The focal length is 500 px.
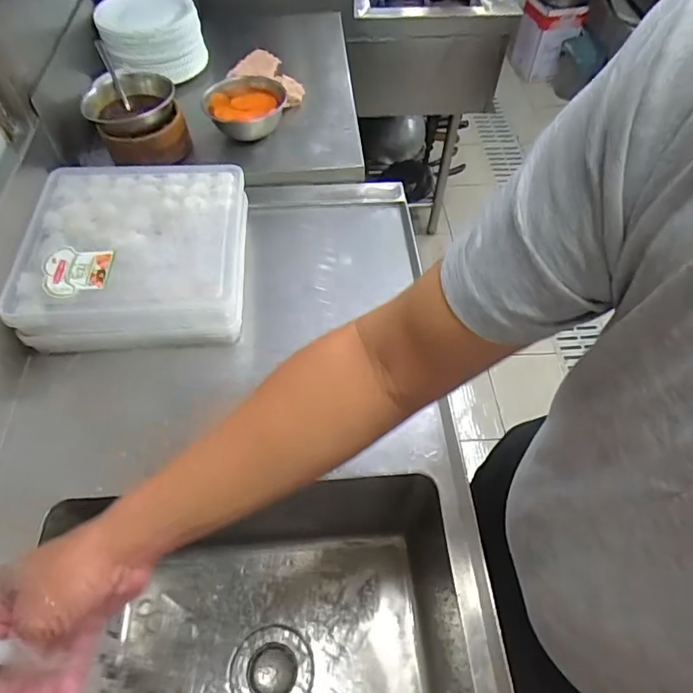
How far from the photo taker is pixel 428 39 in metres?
1.41

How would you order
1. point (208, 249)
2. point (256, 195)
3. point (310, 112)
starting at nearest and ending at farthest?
1. point (208, 249)
2. point (256, 195)
3. point (310, 112)

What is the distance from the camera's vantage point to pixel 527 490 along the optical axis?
41.5cm

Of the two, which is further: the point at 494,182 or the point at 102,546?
the point at 494,182

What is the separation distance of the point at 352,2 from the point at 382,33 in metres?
0.11

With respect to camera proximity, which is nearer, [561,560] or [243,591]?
[561,560]

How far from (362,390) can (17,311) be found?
20.64 inches

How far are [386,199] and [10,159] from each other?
599 mm

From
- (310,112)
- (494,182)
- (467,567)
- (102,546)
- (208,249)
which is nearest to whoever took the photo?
(102,546)

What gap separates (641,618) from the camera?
0.907 ft

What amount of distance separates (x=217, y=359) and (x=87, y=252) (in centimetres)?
23.1

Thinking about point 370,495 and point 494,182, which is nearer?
point 370,495

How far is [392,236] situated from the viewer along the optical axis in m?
0.86

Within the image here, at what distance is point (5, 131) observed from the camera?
752 millimetres

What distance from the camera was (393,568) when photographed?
31.11 inches

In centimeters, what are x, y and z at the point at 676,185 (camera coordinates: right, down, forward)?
(13.1, -6.4, 20.0)

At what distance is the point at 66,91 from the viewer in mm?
997

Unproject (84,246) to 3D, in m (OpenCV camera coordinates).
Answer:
(-0.371, -0.142, 0.708)

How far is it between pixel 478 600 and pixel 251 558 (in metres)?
0.41

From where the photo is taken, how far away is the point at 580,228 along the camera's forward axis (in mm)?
240

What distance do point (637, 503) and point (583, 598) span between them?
0.10m

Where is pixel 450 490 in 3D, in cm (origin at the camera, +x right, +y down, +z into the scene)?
(12.2, 16.8, 58.6)

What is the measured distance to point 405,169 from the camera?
6.581 feet
